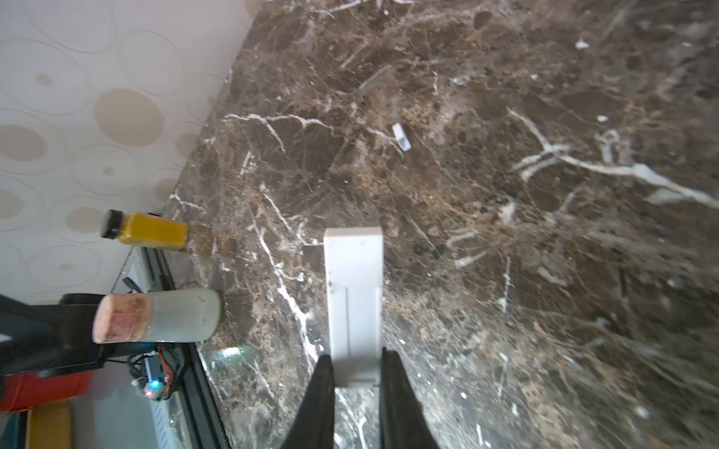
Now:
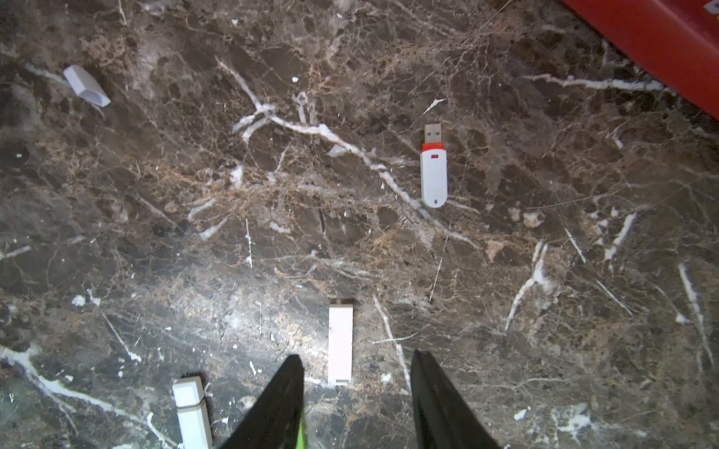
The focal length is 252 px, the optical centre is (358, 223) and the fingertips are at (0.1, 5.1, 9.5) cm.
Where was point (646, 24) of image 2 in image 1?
out of view
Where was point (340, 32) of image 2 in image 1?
[686, 61]
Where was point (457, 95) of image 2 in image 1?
out of view
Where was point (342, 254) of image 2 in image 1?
[658, 340]
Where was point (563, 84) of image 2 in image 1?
out of view
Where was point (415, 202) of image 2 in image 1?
out of view
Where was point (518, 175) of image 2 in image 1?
out of view
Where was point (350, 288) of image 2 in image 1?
[672, 400]
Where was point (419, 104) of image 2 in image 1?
out of view
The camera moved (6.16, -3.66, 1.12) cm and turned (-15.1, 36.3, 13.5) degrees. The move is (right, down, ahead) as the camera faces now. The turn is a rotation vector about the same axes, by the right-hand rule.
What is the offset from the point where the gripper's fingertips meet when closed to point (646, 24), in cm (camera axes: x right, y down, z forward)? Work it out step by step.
In image 1: out of view, so can't triangulate
Depth ~ 15.3 cm
Right of the camera ~ 17.6 cm
Down from the camera ~ -11.3 cm
Offset = (right, down, depth) - fingertips = (17.6, -11.3, 15.3) - (0.1, 5.1, 9.5) = (17.5, -16.4, 5.8) cm
If I closed now, would that point be between the fingertips? no
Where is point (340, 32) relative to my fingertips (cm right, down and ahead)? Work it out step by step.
In image 1: (686, 61)
Lens distortion: small
Without the rotation = (686, 61) rotated by (15.1, -36.3, -13.5) degrees = (421, -3)
Shift in x = 421 - 340 = 81 px
Pixels from centre = 421 - 358 = 63 px
Depth = (focal length * move right - pixels from centre * move ahead) / shift = (252 * 6.16 - 63 * 1.12) / 81 = (1552.32 - 70.56) / 81 = 1481.76 / 81 = 18.3 cm
Right of the camera ~ -1.3 cm
Down from the camera ~ -13.0 cm
Offset = (right, down, depth) - fingertips = (-1.3, -13.0, 18.3) - (0.1, 5.1, 9.5) = (-1.4, -18.1, 8.8) cm
If I closed now, would that point be between the fingertips? no
